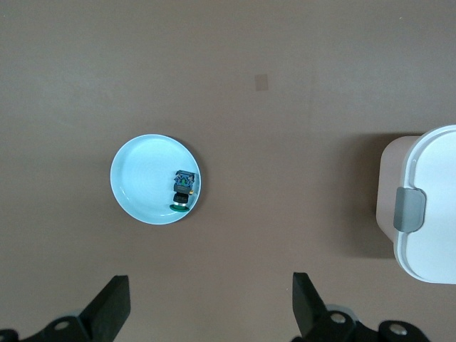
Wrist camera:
the blue plate width, estimated (metres) = 0.18
the blue plate depth from viewpoint (metres) = 0.56
